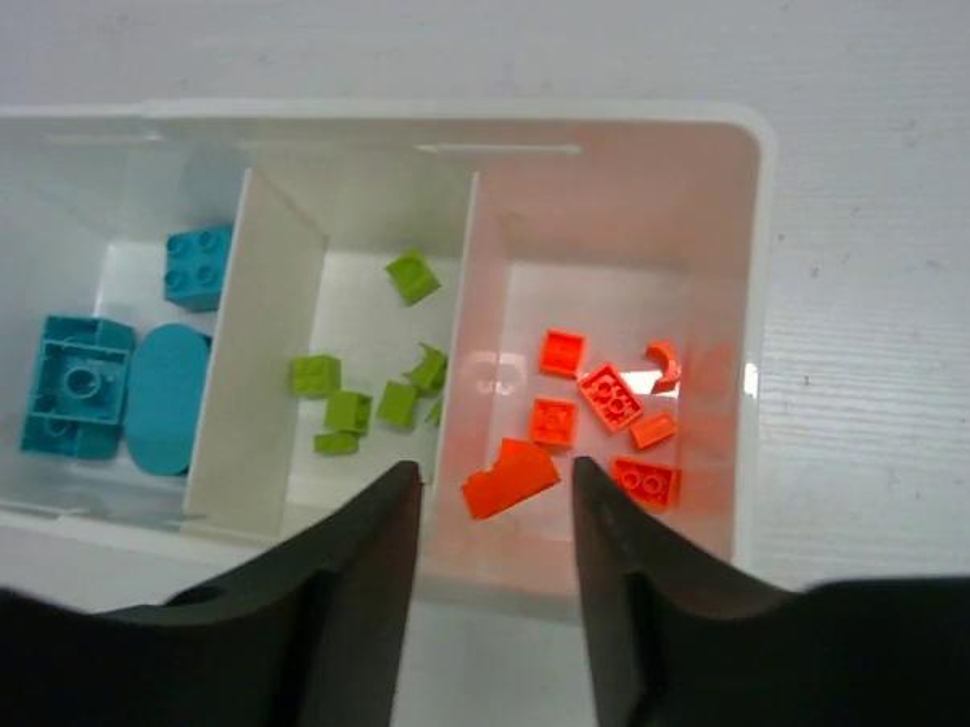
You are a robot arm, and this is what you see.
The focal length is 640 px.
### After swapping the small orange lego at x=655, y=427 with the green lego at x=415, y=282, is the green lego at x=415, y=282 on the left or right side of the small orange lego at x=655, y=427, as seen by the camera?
right

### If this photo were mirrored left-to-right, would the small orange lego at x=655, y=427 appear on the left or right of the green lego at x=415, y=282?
left

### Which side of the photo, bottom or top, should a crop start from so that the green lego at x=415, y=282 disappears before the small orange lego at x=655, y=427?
top

